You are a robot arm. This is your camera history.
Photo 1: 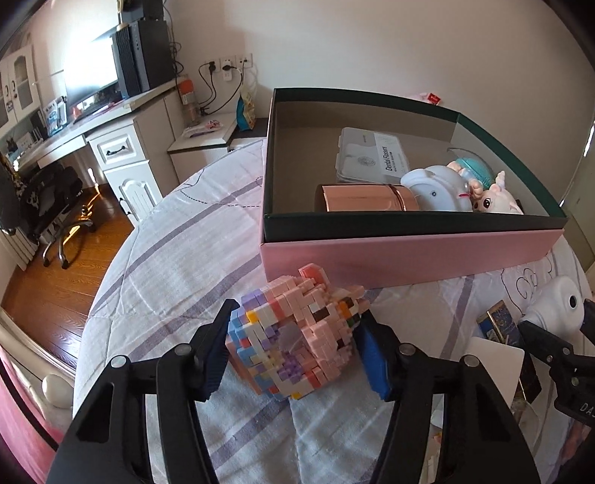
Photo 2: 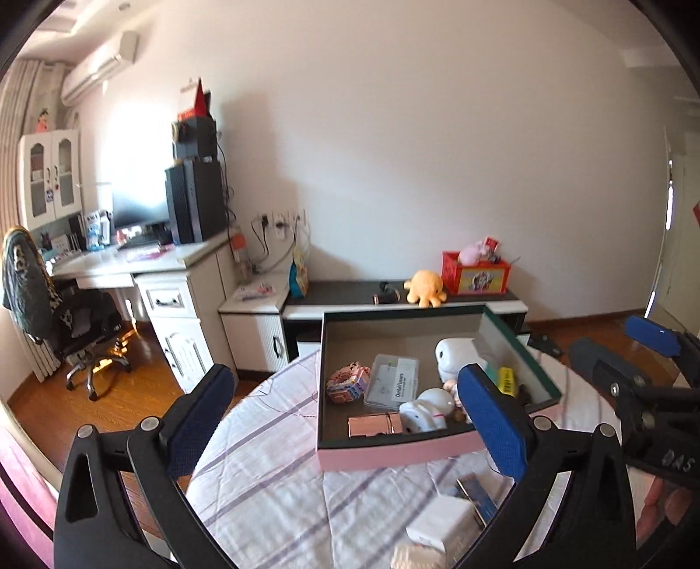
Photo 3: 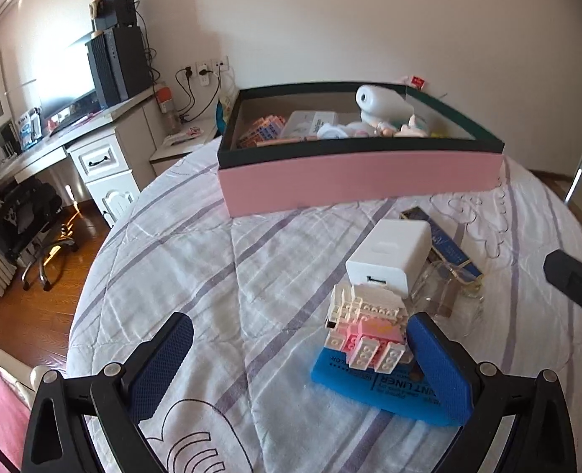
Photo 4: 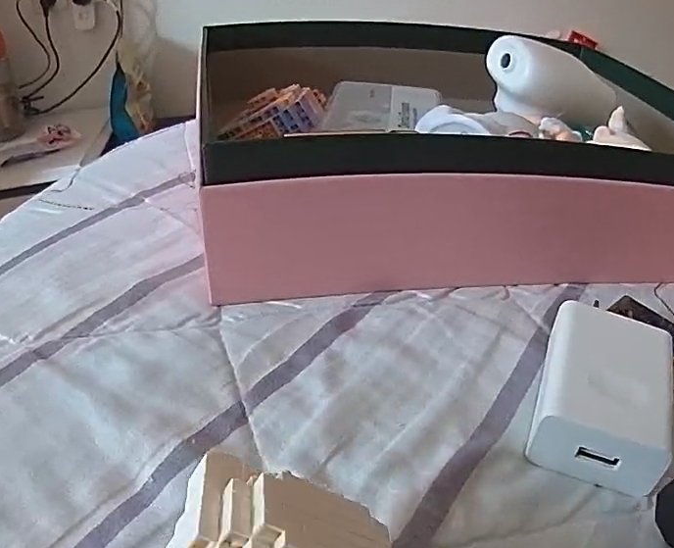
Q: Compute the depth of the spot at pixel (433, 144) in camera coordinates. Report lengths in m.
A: 0.194 meters
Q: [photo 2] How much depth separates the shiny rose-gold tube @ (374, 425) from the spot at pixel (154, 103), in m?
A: 0.804 meters
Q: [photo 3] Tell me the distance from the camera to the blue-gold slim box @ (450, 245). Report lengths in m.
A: 0.154 meters
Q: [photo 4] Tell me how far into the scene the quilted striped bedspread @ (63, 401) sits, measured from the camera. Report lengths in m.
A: 0.160 meters
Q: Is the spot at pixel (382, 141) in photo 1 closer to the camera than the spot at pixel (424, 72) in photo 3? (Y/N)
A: Y
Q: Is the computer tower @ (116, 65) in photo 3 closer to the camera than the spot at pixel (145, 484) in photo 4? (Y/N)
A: N
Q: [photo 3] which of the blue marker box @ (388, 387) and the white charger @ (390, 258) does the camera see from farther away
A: the white charger
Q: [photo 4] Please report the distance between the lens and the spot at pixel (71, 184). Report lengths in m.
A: 0.290 meters
